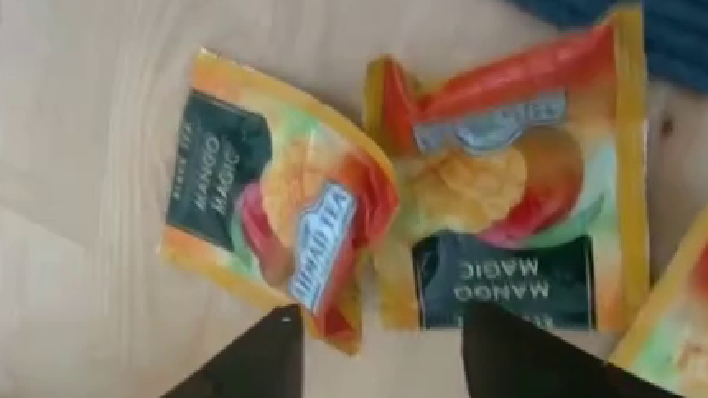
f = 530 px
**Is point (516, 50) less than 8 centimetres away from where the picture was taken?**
no

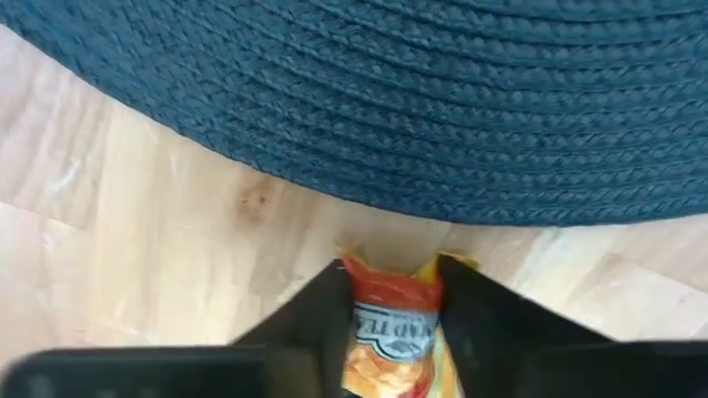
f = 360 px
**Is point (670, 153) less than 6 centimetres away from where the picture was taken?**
no

